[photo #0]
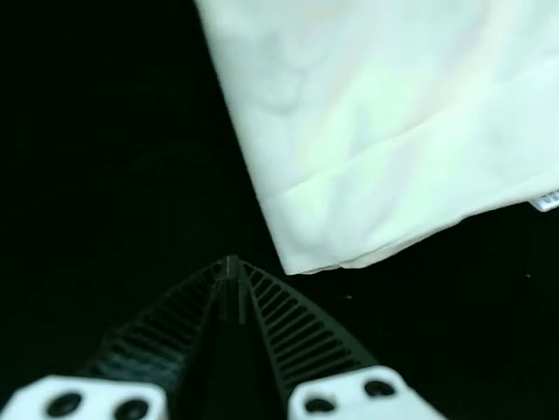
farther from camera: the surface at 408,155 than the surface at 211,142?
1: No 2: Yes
1
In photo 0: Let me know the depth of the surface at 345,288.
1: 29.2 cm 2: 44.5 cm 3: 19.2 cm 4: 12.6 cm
3
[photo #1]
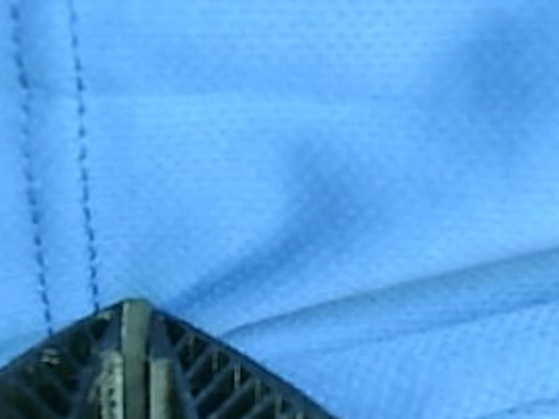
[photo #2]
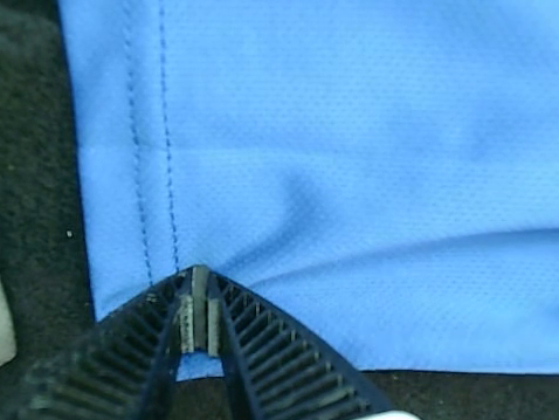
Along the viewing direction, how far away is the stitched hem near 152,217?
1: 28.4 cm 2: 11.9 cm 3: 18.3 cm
2
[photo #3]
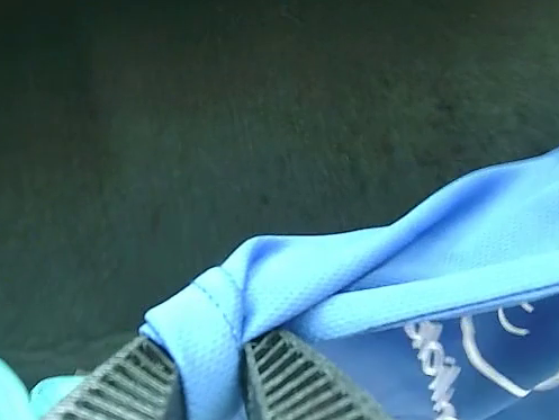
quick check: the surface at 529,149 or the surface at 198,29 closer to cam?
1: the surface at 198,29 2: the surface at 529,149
2
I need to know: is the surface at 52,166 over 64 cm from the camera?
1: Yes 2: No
2
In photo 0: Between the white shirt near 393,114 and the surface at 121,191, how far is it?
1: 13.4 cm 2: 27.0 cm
1
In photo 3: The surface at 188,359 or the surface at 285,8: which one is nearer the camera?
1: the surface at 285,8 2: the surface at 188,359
2
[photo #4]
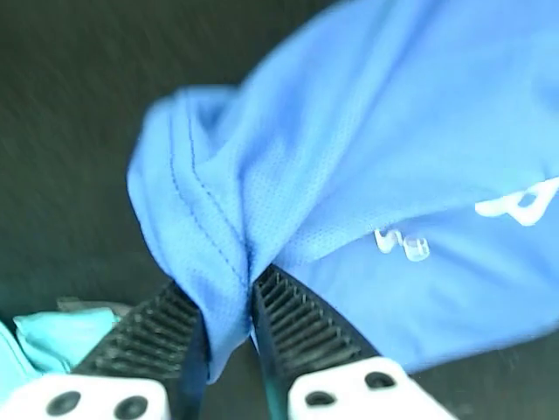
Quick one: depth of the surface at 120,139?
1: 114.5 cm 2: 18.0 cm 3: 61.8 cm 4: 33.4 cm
2
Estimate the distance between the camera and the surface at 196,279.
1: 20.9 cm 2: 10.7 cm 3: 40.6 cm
2
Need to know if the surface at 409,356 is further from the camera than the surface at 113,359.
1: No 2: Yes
2
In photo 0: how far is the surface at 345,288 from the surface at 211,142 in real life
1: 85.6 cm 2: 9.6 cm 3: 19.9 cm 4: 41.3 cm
2
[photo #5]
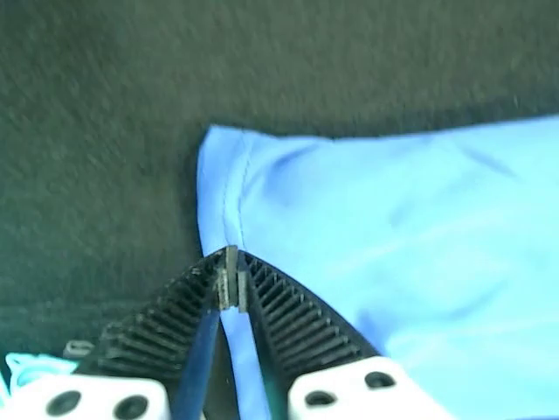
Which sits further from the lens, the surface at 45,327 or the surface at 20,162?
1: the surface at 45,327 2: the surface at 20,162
1
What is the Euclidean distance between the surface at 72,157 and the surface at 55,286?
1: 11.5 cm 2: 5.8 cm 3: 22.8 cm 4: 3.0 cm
2
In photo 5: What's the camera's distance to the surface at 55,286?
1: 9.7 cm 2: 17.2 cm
2
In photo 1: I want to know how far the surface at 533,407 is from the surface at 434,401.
1.4 cm
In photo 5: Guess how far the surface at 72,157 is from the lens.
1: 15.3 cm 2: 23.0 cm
1
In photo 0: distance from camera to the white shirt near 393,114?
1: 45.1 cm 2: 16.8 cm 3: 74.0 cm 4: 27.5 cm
2
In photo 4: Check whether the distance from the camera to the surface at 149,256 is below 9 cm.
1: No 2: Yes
1
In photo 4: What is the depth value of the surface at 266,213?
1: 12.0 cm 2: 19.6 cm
1
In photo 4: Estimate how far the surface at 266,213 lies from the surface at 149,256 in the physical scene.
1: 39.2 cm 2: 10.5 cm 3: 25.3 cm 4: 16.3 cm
2
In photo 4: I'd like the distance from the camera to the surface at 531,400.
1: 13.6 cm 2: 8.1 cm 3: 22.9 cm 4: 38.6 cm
3
